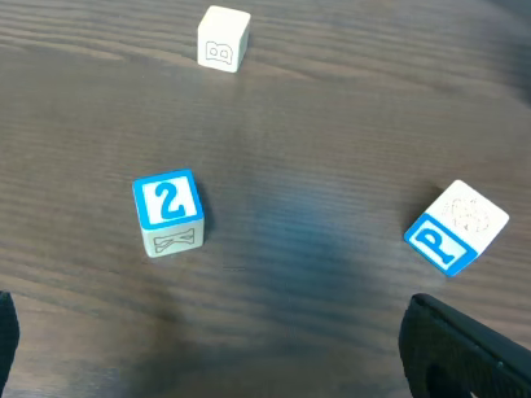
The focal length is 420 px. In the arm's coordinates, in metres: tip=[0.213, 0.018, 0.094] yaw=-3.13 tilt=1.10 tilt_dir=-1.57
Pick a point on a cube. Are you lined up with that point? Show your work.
Cube: pixel (463, 222)
Where the gripper would land if lowered straight down: (194, 395)
Error right in the image ≈ 0.127 m
Error up in the image ≈ 0.070 m
Image right, in the arm's axes = (cos(yaw), sin(yaw)) = (cos(-3.13), sin(-3.13)) = (-1.000, -0.012)
Image up, in the arm's axes = (-sin(yaw), cos(yaw)) = (0.012, -1.000)
Move = error right × image right + error up × image up = 0.127 × (-1.000, -0.012) + 0.070 × (0.012, -1.000) = (-0.126, -0.072) m
Goal = tip + move = (0.213, 0.018) + (-0.126, -0.072) = (0.087, -0.054) m
Length of the move = √((-0.126)² + (-0.072)²) = 0.145 m
Lined up (within 0.02 m)? 0.145 ≥ 0.02, so no
